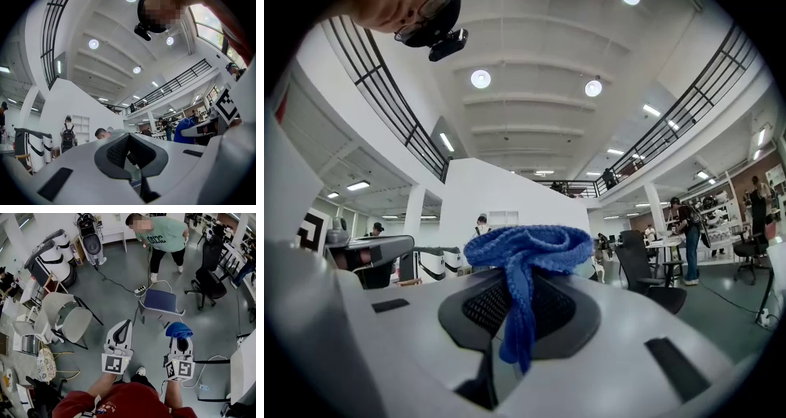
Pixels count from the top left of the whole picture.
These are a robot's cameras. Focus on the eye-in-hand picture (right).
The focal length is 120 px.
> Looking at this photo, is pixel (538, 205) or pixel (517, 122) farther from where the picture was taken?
Pixel (517, 122).
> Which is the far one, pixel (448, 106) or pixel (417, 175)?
Pixel (448, 106).
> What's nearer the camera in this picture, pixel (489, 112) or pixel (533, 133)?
Pixel (489, 112).
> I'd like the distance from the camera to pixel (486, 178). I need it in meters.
About 3.14 meters.
